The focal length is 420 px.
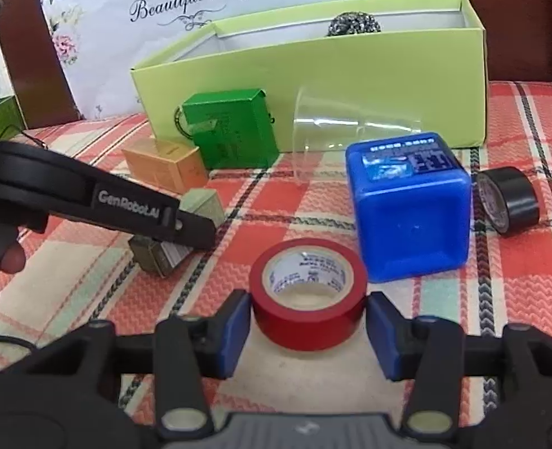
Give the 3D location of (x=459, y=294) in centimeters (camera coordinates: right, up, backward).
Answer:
(8.6, -3.4, -18.2)

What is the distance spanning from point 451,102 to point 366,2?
178 millimetres

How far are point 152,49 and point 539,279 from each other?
0.490m

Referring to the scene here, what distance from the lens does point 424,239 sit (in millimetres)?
187

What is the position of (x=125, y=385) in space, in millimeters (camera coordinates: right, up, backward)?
(-72, -76, -179)

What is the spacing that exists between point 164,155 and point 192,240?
0.137 m

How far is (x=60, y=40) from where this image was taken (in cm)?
51.1

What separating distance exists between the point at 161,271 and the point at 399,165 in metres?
0.143

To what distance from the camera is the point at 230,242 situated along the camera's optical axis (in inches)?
9.93

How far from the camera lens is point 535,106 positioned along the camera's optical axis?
0.294 metres

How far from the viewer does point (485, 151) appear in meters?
0.270

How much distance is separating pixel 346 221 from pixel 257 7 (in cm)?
29.1

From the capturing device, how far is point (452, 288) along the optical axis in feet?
0.612

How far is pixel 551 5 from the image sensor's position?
12.00 inches

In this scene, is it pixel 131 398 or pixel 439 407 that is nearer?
pixel 439 407

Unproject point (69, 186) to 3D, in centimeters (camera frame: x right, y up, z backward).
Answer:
(-7.1, 1.2, -13.0)

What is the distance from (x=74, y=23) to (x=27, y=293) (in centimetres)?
41.5

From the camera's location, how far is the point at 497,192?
19.8cm

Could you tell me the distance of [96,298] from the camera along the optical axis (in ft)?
0.772

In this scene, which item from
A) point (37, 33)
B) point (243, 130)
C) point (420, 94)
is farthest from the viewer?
point (37, 33)

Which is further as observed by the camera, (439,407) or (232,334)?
(232,334)

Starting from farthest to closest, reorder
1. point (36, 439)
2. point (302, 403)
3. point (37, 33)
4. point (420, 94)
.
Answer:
point (37, 33) → point (420, 94) → point (302, 403) → point (36, 439)

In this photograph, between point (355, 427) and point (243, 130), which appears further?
point (243, 130)
